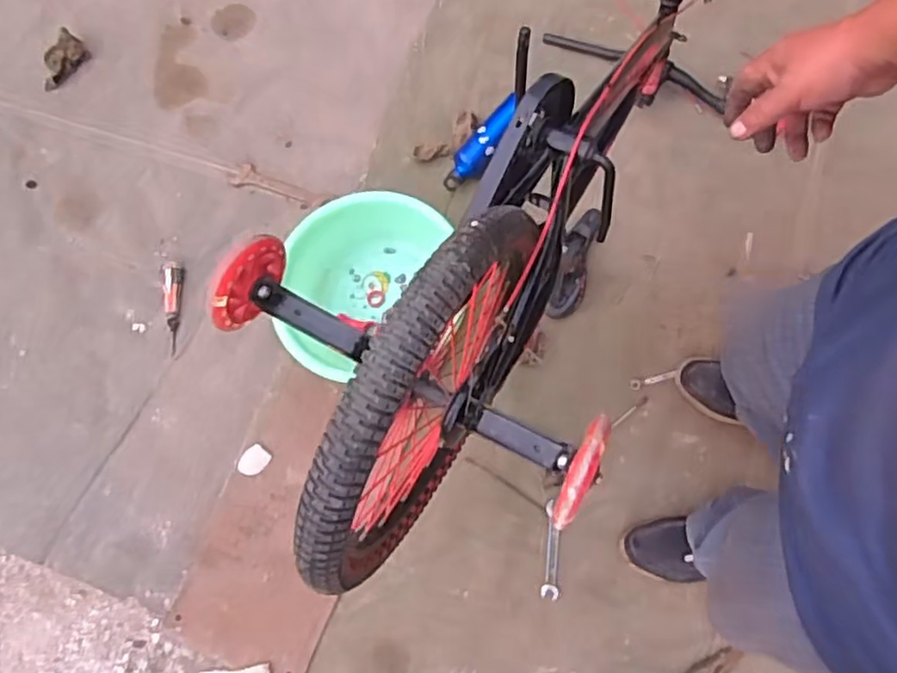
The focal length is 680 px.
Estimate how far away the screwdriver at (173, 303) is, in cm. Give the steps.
Opposite edges: (173, 261), (173, 355)
Actual size parallel to the image plane ≈ 19.0 cm
Apparent size = 355 - 261 = 94 px
Depth = focal length * actual size / apparent size = 680 * 19.0 / 94 = 137.4 cm
